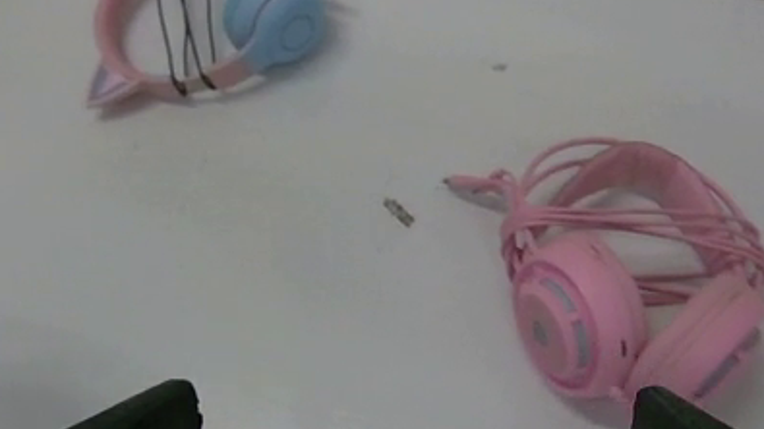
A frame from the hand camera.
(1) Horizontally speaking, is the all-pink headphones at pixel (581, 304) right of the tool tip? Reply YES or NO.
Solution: YES
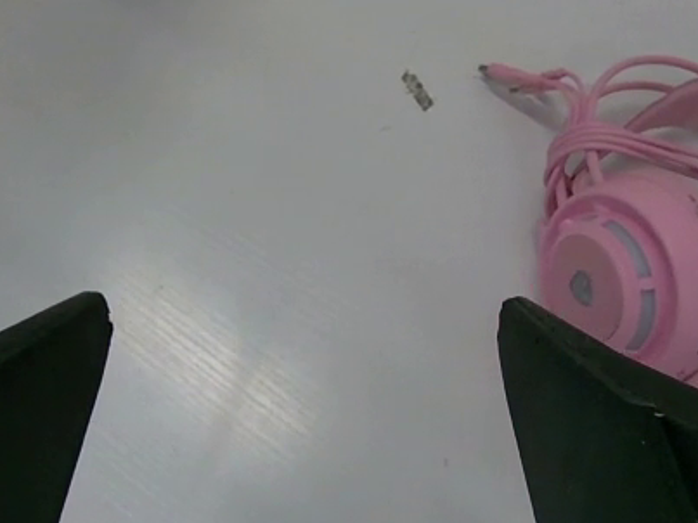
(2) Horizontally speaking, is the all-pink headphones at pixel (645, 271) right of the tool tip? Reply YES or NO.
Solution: YES
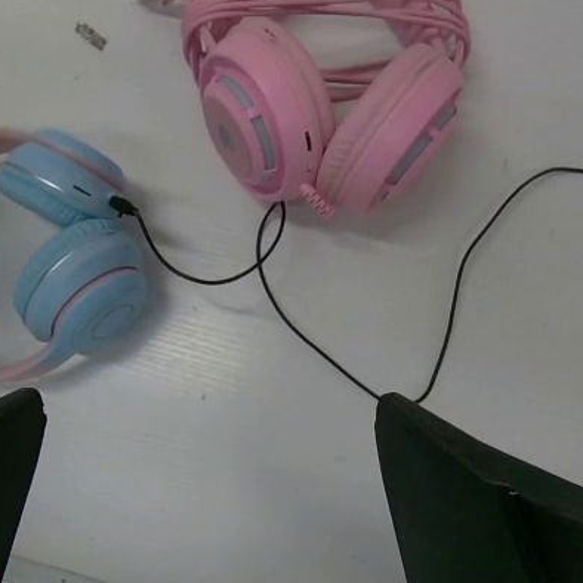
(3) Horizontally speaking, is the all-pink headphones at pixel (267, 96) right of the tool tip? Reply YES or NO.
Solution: YES
